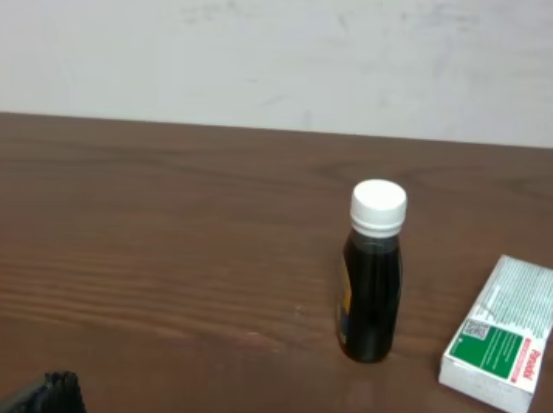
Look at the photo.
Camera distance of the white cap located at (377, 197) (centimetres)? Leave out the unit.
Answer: 26.6
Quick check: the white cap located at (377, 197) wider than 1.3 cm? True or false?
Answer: True.
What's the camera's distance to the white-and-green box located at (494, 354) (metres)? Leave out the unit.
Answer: 0.287
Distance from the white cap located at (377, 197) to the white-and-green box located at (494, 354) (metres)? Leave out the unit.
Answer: 0.115
